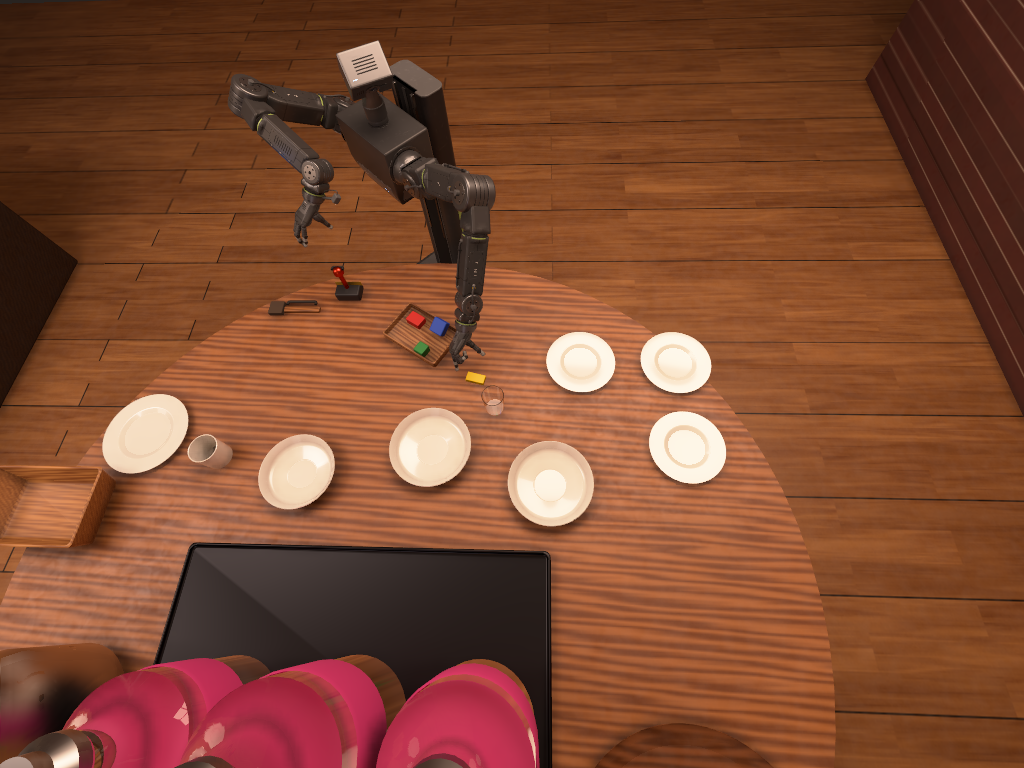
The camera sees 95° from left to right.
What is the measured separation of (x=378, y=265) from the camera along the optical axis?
106.19 inches

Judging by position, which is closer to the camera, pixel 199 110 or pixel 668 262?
pixel 668 262

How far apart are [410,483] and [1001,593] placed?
2.349 meters

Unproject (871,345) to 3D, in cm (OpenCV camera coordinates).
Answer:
(179.6, -19.2, 235.4)

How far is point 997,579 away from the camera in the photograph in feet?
6.182

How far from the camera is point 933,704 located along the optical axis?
171.8 cm

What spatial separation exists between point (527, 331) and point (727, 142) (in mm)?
2388

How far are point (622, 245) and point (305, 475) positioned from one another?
2.086 m

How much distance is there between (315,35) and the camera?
3.717 meters

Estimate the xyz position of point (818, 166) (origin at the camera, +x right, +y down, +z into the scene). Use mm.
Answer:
(1883, -1336, 2895)

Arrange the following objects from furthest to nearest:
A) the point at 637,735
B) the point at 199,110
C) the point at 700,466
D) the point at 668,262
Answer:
1. the point at 199,110
2. the point at 668,262
3. the point at 700,466
4. the point at 637,735

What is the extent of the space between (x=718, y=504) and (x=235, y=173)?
3.417 metres

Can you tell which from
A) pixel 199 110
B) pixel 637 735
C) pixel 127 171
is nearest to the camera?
pixel 637 735

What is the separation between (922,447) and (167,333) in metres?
3.783

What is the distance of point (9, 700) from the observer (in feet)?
3.032

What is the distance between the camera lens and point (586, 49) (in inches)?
137.74

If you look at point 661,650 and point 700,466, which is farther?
point 700,466

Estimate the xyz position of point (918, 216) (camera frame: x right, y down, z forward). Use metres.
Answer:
(2.325, -0.958, 2.695)

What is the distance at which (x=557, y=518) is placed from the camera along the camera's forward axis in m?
1.297

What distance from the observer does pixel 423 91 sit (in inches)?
55.64

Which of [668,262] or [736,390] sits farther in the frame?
[668,262]

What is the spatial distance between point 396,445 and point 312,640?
21.14 inches

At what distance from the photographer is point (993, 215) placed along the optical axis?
231.6 centimetres
